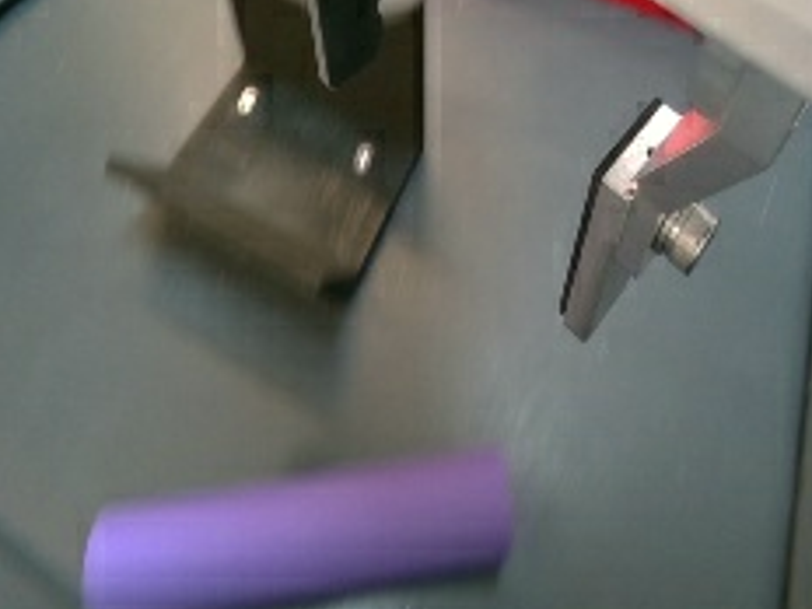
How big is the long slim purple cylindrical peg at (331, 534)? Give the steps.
Actual size ≈ 15.0 cm
Opposite edges: (84, 574), (512, 506)
Size in the image = sqrt((512 - 84)^2 + (574 - 506)^2) = 433 px
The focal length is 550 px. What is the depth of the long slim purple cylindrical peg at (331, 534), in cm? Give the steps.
Distance from the camera = focal length * actual size / size in the image = 550 * 15.0 / 433 = 19.1 cm
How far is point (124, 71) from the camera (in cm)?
33.6
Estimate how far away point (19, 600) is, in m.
0.199
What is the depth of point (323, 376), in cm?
25.3
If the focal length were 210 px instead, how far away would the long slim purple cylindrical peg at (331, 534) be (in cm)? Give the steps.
Distance from the camera = focal length * actual size / size in the image = 210 * 15.0 / 433 = 7.3 cm
